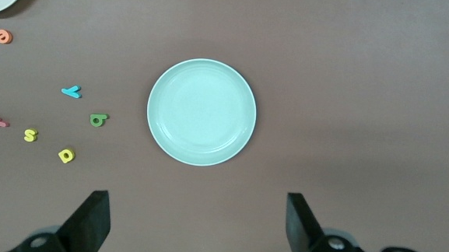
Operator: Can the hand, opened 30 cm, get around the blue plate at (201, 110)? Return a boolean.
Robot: true
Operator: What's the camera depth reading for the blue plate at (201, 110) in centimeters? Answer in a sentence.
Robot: The image puts the blue plate at (201, 110) at a depth of 56.5 cm.
